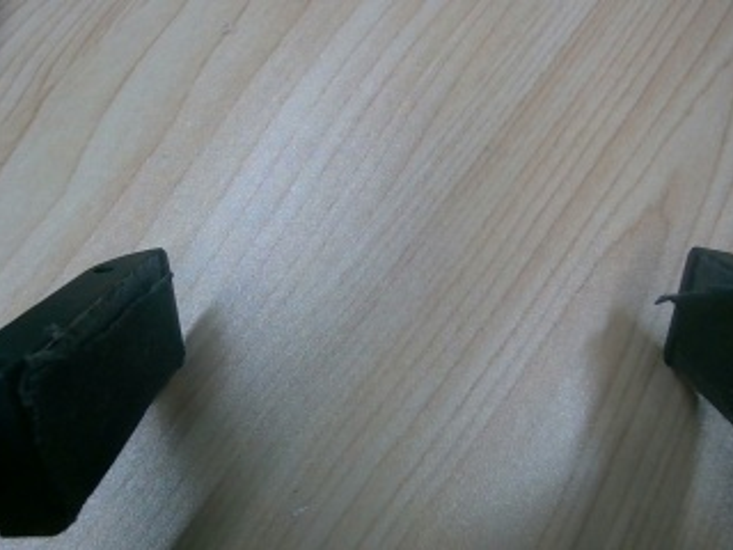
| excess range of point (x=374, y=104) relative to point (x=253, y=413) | 0.026 m |
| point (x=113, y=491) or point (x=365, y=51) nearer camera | Point (x=113, y=491) |
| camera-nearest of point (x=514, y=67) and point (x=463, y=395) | Point (x=463, y=395) |
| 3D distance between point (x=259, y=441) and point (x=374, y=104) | 0.080 m |
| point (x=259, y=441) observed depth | 0.093 m |
